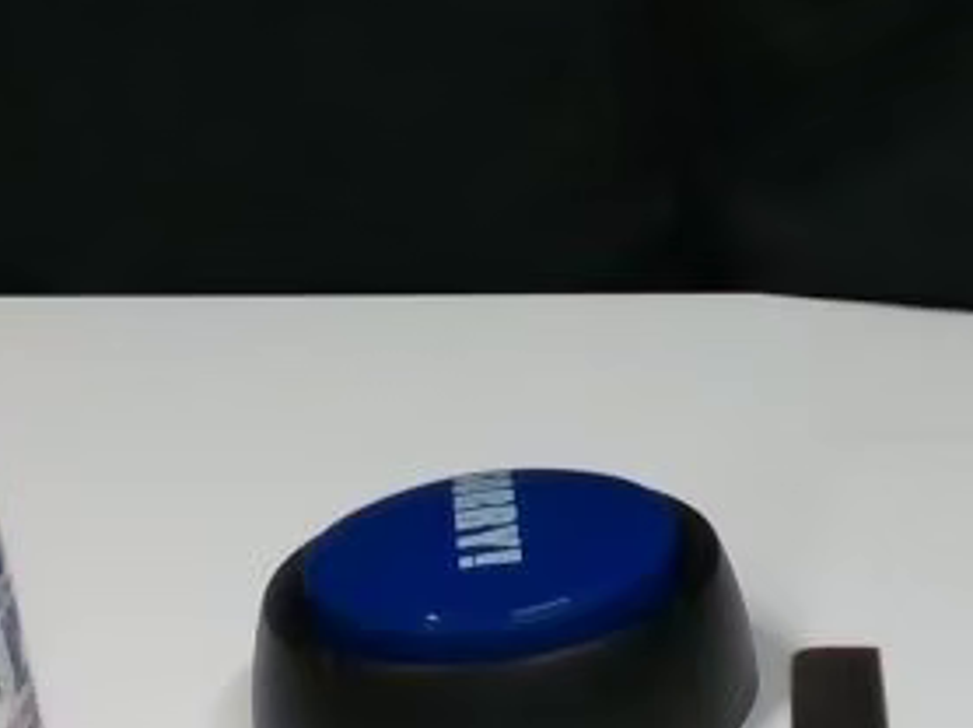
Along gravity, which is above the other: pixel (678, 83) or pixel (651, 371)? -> pixel (678, 83)
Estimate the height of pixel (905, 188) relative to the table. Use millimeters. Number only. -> 33
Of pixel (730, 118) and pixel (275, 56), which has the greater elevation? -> pixel (275, 56)
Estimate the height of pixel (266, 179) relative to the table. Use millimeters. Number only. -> 36
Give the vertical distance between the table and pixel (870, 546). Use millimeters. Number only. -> 0
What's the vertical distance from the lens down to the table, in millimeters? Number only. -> 177
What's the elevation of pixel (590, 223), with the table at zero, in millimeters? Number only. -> 18
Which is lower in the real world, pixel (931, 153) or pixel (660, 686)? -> pixel (660, 686)
